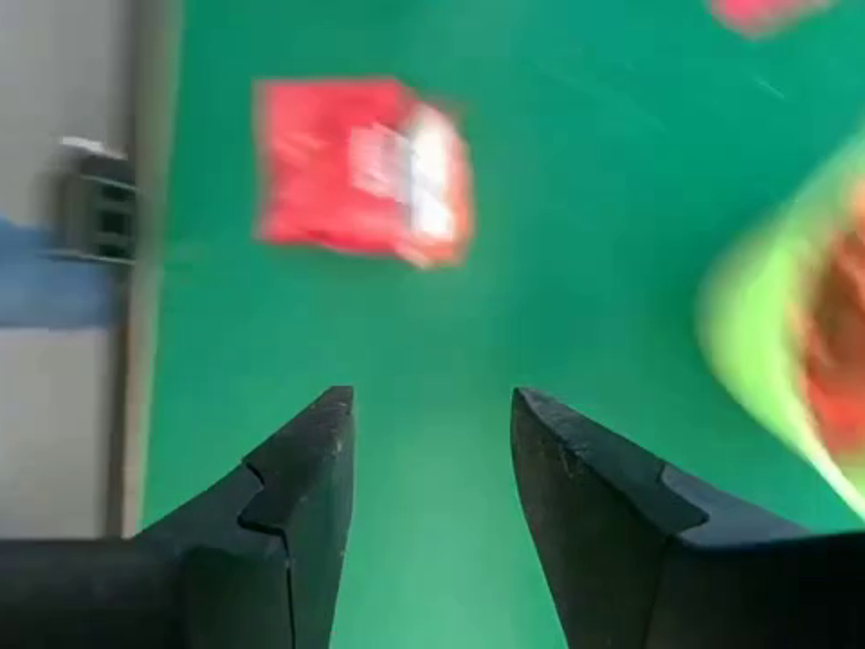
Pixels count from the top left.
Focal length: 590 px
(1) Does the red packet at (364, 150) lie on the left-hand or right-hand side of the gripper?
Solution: Left.
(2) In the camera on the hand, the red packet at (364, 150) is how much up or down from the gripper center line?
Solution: 0.032 m up.
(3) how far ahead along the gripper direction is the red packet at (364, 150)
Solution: 0.220 m.
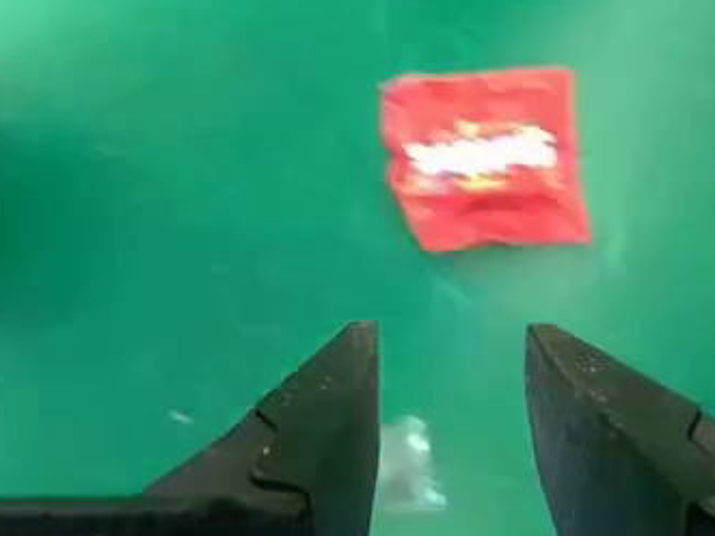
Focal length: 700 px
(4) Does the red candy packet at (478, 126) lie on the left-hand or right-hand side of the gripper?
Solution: Right.
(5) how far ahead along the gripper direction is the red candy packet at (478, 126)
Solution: 0.189 m.
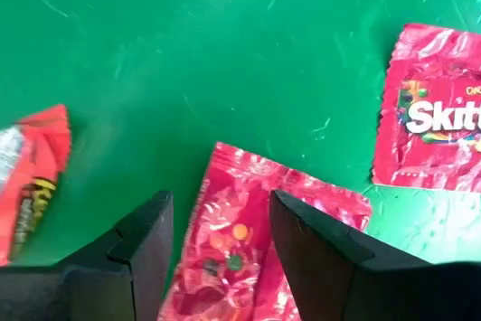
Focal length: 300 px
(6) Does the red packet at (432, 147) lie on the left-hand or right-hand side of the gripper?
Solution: Right.
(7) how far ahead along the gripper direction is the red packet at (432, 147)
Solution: 0.034 m.
